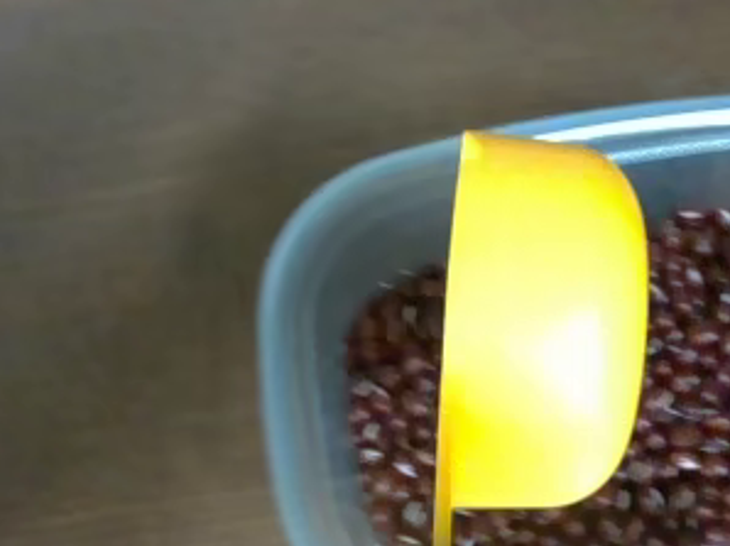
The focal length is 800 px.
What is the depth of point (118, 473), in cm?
24.4
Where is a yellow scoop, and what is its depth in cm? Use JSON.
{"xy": [549, 277], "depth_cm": 10.9}
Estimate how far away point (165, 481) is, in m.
0.24
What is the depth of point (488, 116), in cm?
28.8
